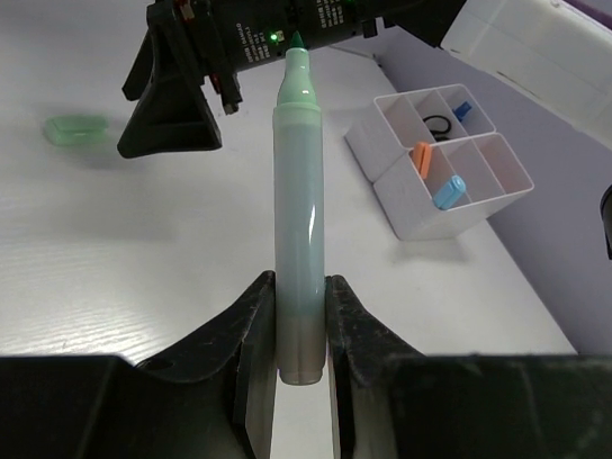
How far into the scene is the mint marker located at 297,216, counting from the camera?
5.1 in
distance from camera to the spot at pixel 27,90?
14.6 in
How far is the spot at pixel 532,294 from me, looking through this camera?
27.6 in
In this image, is the spot at pixel 236,186 over 8 in away from the camera? (yes/no)
yes
Tell me the distance from the viewpoint to the tray located at 443,224.
22.0 in
How far away does the spot at pixel 93,3 sit from the point where this was shot?
19.0 in
Would you say the spot at pixel 514,326 lies more than 10 in from where the camera is? (yes/no)
yes
